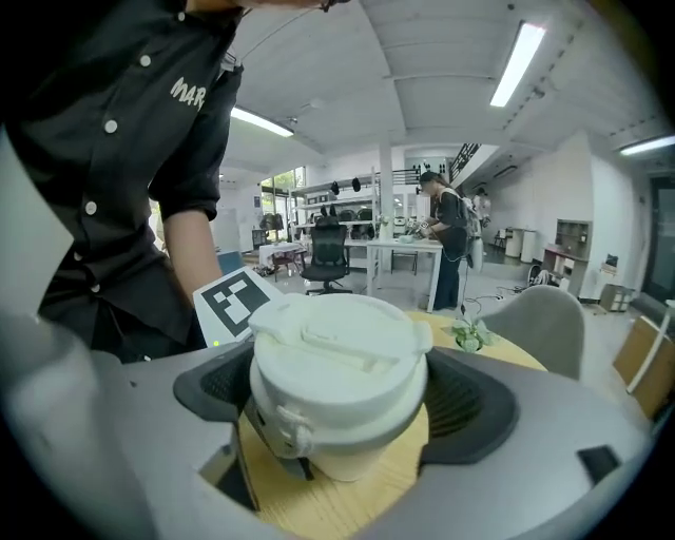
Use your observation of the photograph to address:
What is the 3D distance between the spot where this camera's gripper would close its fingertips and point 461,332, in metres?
0.248

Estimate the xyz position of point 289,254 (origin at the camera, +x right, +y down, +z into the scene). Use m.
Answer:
(-0.985, -0.281, 3.344)

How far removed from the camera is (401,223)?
25.490ft

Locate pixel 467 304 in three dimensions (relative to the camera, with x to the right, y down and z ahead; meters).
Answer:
(1.774, 0.490, 1.743)

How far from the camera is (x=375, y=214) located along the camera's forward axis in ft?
9.311

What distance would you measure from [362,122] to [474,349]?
362.4 cm

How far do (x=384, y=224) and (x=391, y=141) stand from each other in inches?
94.54

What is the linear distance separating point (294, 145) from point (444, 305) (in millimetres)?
4140

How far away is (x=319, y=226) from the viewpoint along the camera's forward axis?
2.355 meters

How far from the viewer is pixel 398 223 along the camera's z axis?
25.707ft

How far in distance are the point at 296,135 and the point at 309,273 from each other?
113.27 inches

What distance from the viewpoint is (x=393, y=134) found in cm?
261.3

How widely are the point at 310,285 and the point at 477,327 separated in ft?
9.136

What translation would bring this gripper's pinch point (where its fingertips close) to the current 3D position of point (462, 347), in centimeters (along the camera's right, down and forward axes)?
(21.6, 7.8, 9.7)

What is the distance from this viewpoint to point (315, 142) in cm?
311.5

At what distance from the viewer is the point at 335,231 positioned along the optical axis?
227.4 cm

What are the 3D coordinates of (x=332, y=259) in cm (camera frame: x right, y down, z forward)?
(-3.7, -11.3, 230.0)

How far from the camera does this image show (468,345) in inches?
7.53

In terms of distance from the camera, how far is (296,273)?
141.80 inches

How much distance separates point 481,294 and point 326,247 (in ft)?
8.175
